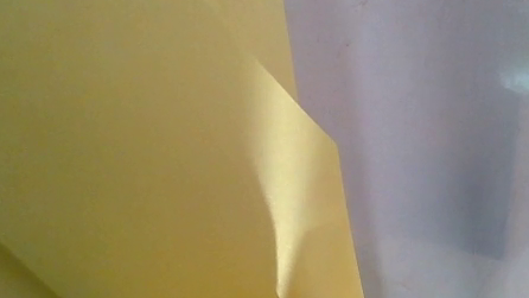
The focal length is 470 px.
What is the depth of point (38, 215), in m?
0.060
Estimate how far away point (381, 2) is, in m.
0.120
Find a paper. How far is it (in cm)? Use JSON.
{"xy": [104, 126], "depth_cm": 6.6}
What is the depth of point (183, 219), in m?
0.079
